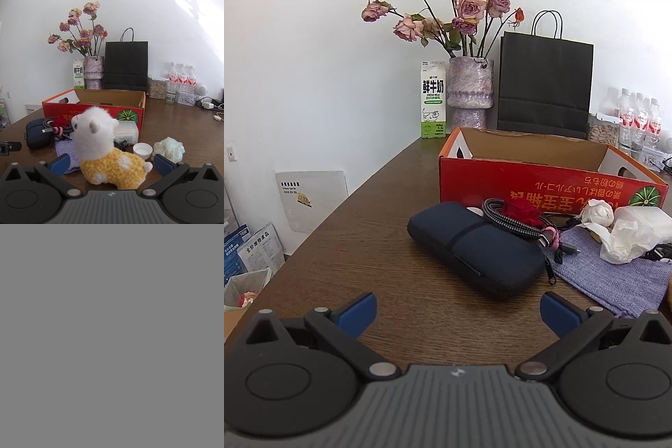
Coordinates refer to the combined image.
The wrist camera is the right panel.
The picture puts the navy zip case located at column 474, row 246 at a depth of 9 in.
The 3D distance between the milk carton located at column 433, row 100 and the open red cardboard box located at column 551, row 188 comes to 20 in.
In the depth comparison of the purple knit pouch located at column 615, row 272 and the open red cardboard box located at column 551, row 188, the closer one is the purple knit pouch.
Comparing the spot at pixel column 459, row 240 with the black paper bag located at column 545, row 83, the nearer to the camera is the spot at pixel column 459, row 240.
